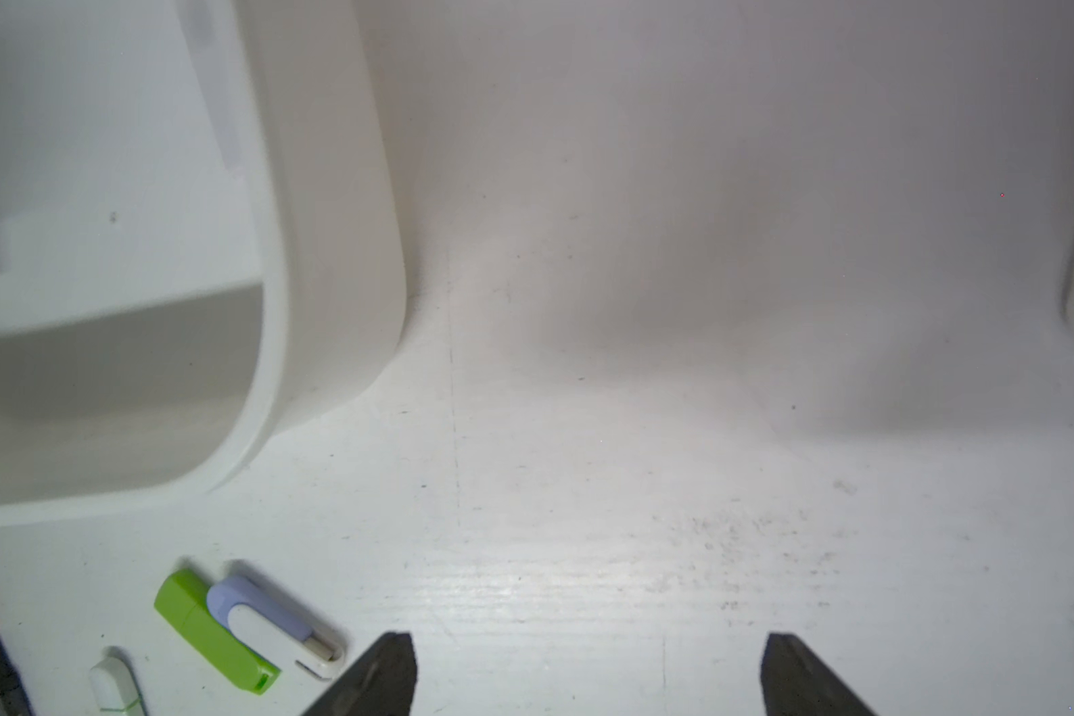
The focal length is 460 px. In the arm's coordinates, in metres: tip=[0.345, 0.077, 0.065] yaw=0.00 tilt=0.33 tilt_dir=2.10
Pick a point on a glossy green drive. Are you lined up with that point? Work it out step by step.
Glossy green drive: pixel (180, 600)
Going straight down, the gripper lands at: (606, 527)
Gap right in the picture ≈ -0.173 m
Gap up in the picture ≈ -0.041 m
Picture right, in the arm's axes = (cos(yaw), sin(yaw)) = (cos(0.00), sin(0.00)) = (1.000, 0.000)
Picture up, in the arm's axes = (-sin(yaw), cos(yaw)) = (0.000, 1.000)
Move = gap right · picture right + gap up · picture up = -0.173 · (1.000, 0.000) + (-0.041) · (0.000, 1.000) = (-0.173, -0.041) m
Goal = tip + move = (0.345, 0.077) + (-0.173, -0.041) = (0.172, 0.036) m
Distance to move = √((-0.173)² + (-0.041)²) = 0.178 m
Lined up (within 0.02 m)? 0.178 ≥ 0.02, so no
